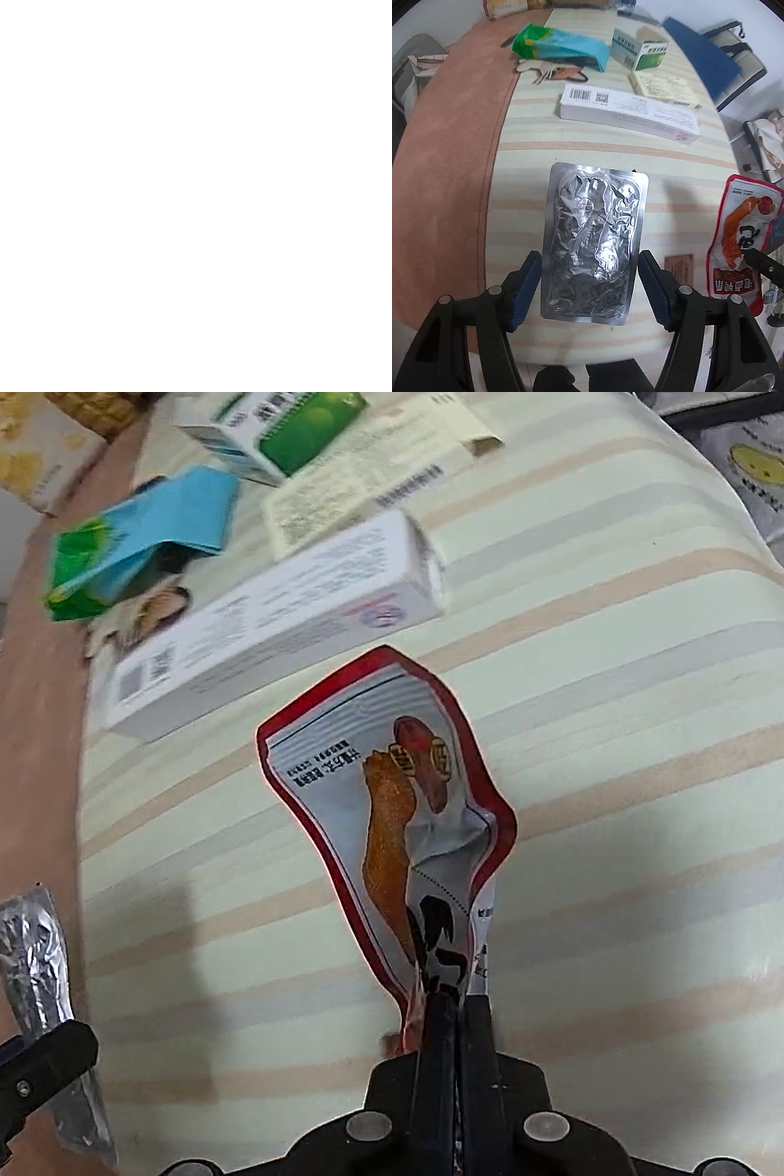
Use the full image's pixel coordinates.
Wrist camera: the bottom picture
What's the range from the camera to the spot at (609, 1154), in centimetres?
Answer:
about 6.2 cm
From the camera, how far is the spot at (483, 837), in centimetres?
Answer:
about 11.3 cm
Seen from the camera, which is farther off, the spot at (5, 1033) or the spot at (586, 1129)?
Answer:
the spot at (5, 1033)
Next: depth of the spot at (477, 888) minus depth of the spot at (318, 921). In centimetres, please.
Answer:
about -12.8 cm
